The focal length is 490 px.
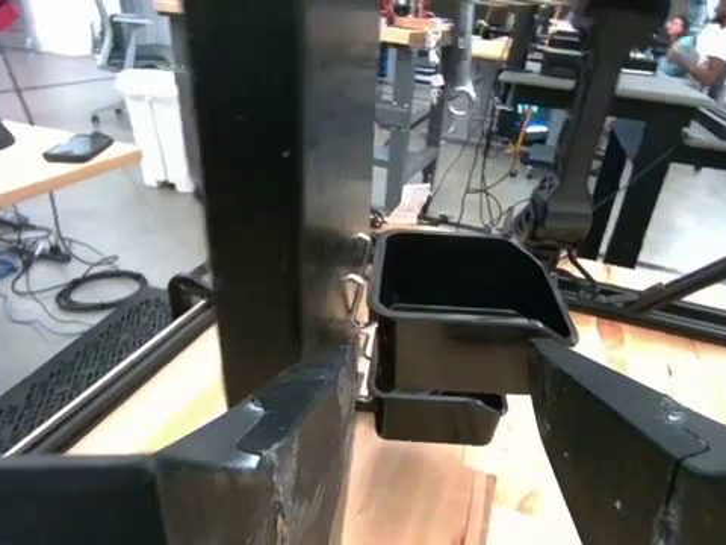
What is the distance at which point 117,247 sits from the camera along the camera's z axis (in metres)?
2.47

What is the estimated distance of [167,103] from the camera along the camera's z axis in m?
2.89

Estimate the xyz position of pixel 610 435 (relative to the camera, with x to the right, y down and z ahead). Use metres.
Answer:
(0.037, 0.024, 0.070)

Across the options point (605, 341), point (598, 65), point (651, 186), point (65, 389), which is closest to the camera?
point (598, 65)

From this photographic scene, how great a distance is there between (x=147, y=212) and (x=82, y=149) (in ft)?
6.22

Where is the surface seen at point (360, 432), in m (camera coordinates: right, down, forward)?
(-0.001, 0.157, 0.480)

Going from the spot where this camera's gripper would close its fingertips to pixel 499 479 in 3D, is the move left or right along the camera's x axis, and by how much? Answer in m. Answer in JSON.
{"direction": "right", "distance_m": 0.106}

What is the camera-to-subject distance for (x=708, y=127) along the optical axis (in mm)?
1094

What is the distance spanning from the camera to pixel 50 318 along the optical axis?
6.354 ft

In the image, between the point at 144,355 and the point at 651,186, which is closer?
the point at 144,355

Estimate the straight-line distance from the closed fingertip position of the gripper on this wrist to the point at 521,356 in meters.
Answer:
0.20

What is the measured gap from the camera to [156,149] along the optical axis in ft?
10.09

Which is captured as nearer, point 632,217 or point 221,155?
point 221,155

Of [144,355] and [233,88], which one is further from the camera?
[144,355]

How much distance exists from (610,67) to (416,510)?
504 mm

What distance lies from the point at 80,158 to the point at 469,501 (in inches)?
39.66

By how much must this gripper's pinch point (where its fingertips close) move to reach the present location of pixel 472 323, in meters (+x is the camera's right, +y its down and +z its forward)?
(0.045, 0.009, 0.172)

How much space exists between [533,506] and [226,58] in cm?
43.6

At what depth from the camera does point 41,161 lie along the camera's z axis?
102.6cm

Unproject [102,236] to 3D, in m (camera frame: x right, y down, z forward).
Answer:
(-1.307, -0.178, 2.573)

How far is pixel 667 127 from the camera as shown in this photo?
1055mm

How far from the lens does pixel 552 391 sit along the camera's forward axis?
0.293 ft

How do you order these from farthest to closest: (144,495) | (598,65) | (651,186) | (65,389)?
(651,186) > (65,389) > (598,65) > (144,495)

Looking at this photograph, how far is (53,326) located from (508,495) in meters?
1.94

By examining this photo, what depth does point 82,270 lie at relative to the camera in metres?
2.25

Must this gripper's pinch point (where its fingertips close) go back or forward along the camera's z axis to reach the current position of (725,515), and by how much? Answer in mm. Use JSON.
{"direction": "back", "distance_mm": 60}

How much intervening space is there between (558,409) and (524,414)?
0.46 m
